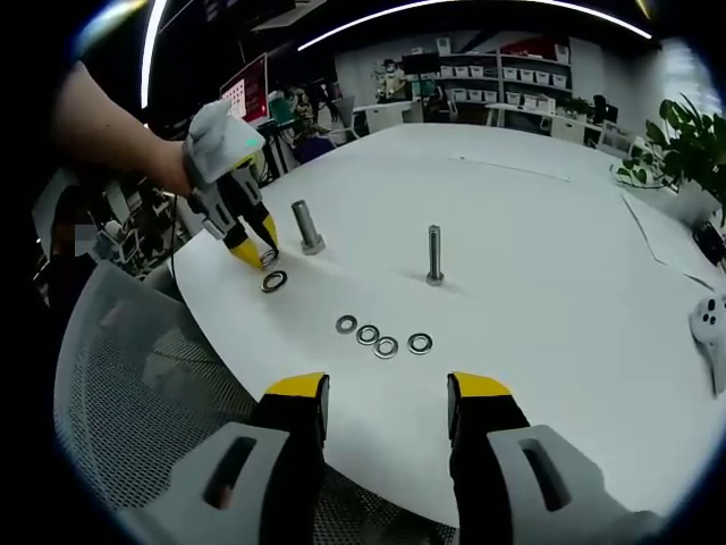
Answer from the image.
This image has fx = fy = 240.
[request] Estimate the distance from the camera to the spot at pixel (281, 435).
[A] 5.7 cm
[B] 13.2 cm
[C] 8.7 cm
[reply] [A]
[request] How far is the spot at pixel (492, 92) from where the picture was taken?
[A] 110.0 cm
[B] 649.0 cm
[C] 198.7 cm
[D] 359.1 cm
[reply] [D]
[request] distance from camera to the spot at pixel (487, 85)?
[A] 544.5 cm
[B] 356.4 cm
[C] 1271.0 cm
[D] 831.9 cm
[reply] [B]
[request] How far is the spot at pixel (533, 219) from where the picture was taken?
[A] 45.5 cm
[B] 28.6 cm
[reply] [B]
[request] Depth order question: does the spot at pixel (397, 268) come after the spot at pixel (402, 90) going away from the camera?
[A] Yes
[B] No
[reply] [B]
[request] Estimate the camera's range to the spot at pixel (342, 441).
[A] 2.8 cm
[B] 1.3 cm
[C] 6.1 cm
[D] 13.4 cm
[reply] [D]
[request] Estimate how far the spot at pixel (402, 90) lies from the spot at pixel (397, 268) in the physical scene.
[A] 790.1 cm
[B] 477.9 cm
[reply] [B]
